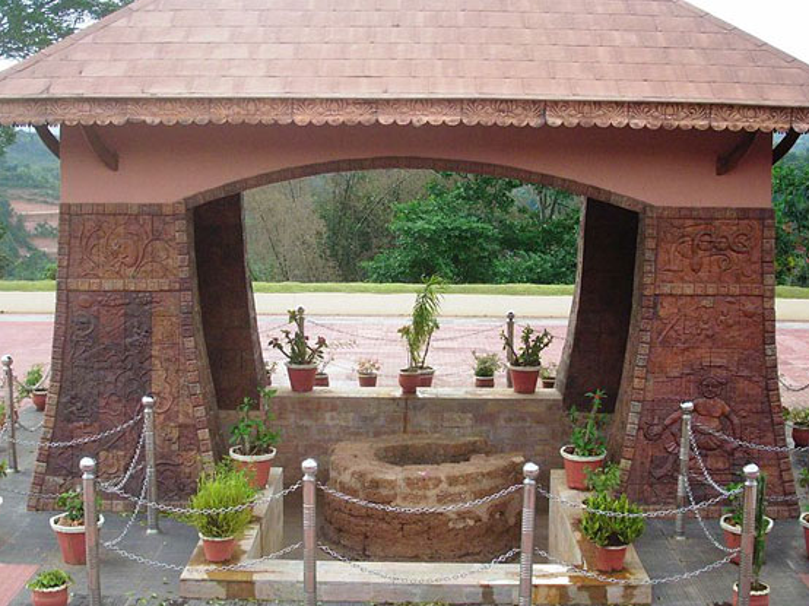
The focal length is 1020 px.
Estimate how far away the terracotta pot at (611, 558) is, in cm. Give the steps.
Edge pixels: (588, 560), (626, 560)
Real span ≈ 25.9 cm
Span in pixels = 626 - 588 = 38 px
Distance = focal length * real span / span in pixels = 1020 * 25.9 / 38 = 695.2 cm
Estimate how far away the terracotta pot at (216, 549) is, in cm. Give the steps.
Edge pixels: (200, 544), (237, 544)
Real span ≈ 26.0 cm
Span in pixels = 237 - 200 = 37 px
Distance = focal length * real span / span in pixels = 1020 * 26.0 / 37 = 716.8 cm
